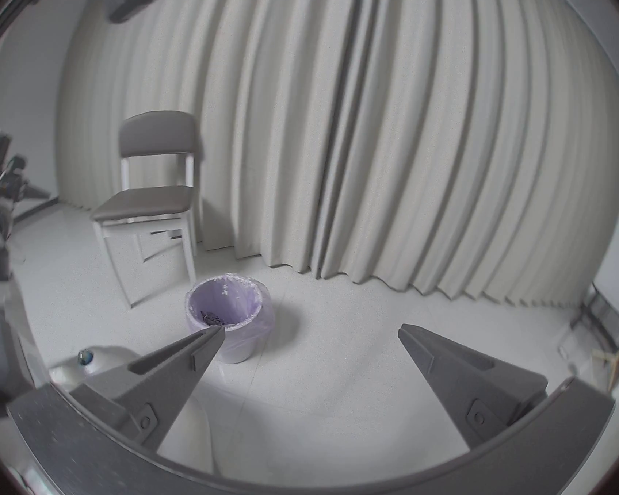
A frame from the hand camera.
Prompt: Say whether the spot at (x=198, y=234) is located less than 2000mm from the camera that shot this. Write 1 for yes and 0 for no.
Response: 1

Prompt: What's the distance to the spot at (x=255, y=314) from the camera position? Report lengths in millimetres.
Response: That's 501mm.

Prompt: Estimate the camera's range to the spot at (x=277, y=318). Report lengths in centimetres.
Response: It's 78.1cm away.

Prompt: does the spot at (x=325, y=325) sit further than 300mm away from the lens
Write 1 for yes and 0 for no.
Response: 1

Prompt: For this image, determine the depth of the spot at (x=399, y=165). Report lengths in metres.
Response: Around 0.744m.

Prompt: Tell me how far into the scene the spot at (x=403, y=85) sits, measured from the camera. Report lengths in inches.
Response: Around 22.9in.

